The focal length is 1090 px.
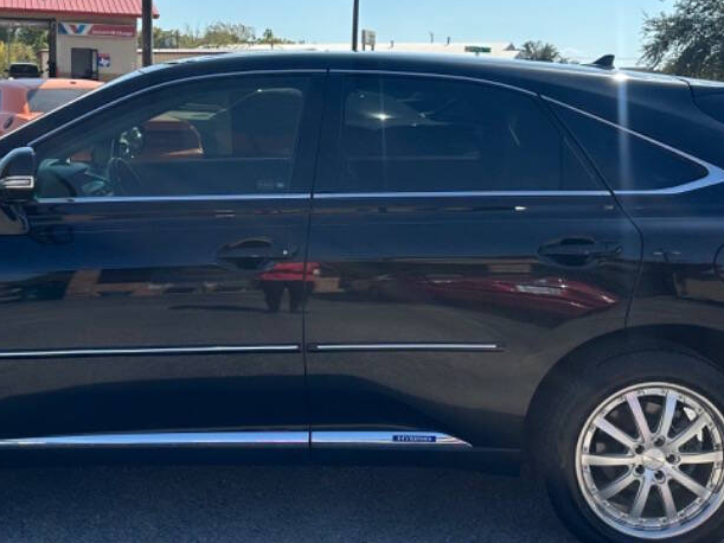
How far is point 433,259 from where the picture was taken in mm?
3794

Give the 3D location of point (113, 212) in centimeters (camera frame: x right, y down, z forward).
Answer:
(-87, -21, 378)

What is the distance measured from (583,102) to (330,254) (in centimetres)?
111

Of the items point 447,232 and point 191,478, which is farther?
point 191,478

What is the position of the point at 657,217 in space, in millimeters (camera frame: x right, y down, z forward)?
(1034, -193, 3861)

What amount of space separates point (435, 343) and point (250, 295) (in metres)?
0.66

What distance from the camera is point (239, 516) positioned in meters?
4.28

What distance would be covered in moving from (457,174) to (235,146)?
821mm

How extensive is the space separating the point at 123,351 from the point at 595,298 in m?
1.64

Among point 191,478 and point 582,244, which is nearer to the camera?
point 582,244

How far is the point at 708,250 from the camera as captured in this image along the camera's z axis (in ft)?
12.6

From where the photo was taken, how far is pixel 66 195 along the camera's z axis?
3.80 meters

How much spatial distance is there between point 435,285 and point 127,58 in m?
40.1

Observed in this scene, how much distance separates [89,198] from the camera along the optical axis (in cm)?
380

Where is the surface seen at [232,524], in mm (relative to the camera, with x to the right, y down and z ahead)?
(-493, 956, 4209)

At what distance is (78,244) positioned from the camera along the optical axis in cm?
375

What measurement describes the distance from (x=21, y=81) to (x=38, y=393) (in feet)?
33.3

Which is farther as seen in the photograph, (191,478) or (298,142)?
(191,478)

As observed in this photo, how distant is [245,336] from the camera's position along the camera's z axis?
378 centimetres

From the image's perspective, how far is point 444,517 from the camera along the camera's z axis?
4.35 metres

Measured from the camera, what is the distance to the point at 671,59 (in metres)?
38.7
